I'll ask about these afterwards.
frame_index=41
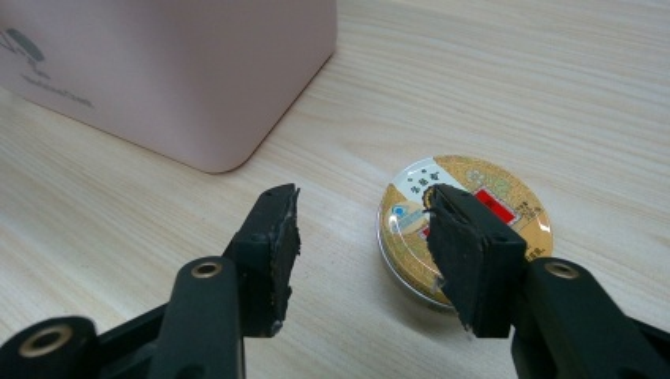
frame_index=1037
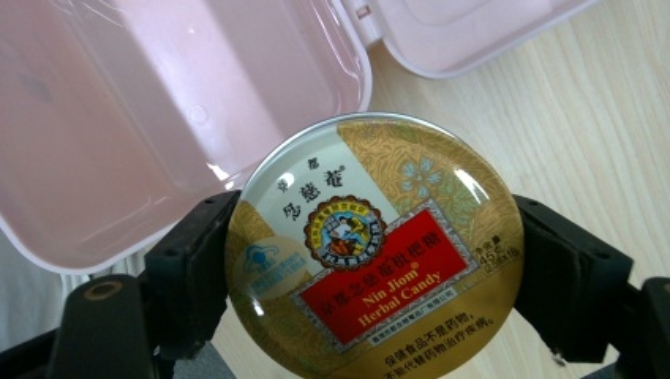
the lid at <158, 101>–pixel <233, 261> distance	8.5 inches
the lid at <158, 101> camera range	9.8 inches
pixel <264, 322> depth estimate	3.1 inches
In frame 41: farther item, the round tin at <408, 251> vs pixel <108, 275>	pixel <108, 275>
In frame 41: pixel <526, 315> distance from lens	2.6 inches
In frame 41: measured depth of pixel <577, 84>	8.7 inches
